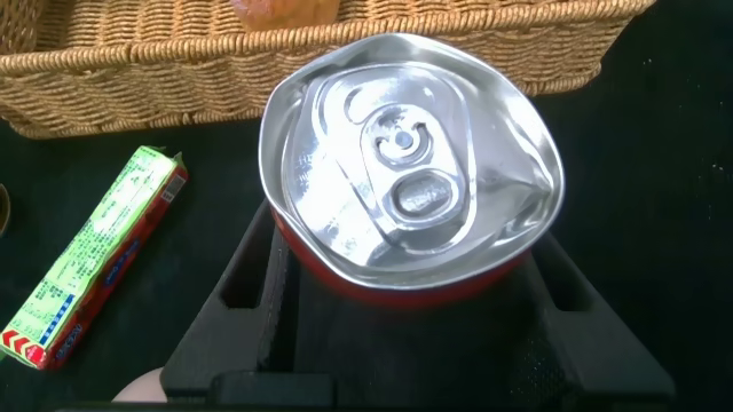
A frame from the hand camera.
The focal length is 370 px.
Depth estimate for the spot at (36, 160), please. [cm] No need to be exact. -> 24 cm
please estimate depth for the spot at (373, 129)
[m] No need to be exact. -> 0.10 m
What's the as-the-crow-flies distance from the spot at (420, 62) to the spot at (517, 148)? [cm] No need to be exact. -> 4 cm
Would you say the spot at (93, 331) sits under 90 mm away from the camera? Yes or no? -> no
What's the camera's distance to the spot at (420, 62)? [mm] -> 106 mm
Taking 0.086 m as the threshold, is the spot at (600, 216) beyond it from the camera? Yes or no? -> yes
